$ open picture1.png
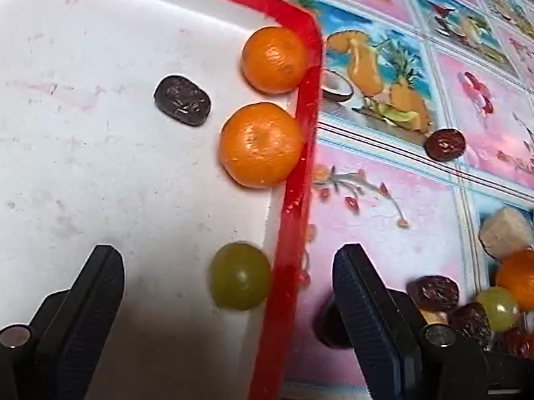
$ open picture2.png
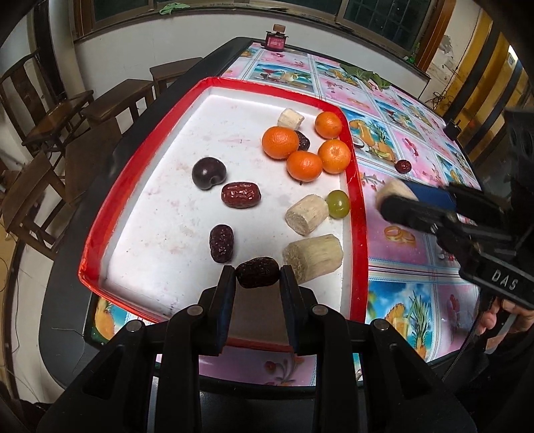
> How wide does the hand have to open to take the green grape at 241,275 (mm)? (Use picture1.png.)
Somewhere near 23 millimeters.
